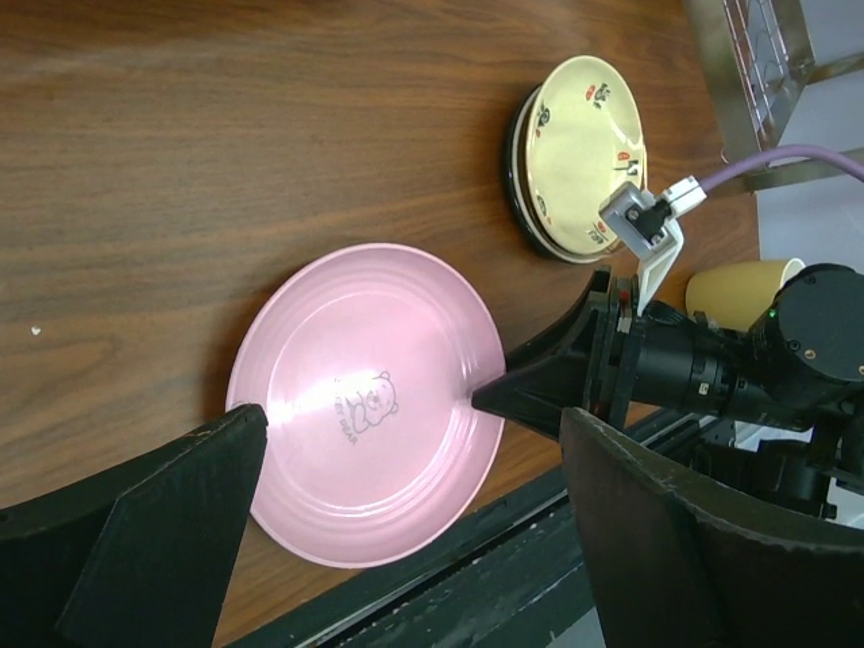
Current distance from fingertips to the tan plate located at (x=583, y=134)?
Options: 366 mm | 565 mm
366 mm
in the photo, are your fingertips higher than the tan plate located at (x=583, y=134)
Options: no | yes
no
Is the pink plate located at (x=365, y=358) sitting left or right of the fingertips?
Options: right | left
left
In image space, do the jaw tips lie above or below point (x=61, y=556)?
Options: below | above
above
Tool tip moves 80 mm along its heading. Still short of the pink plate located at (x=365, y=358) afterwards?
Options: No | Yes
Yes
